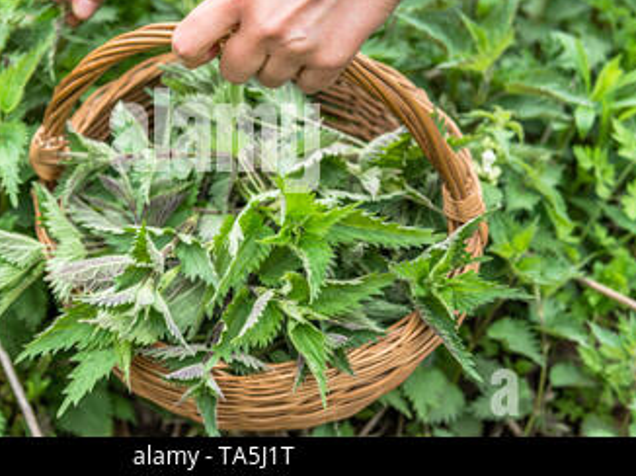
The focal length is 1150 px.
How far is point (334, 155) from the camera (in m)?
0.820
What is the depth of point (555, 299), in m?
0.945
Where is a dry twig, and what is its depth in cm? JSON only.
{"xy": [8, 369], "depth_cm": 87.6}
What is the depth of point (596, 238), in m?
0.988
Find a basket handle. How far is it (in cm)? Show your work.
Position in the image: (357, 75)
Edge pixels: (57, 86), (467, 153)
Size in the image = √((467 − 57)² + (153 − 86)²) = 415 px
Real size ≈ 28.3 cm
Distance from the camera = focal length × real size / size in the image = 1150 × 28.3 / 415 = 78.4 cm
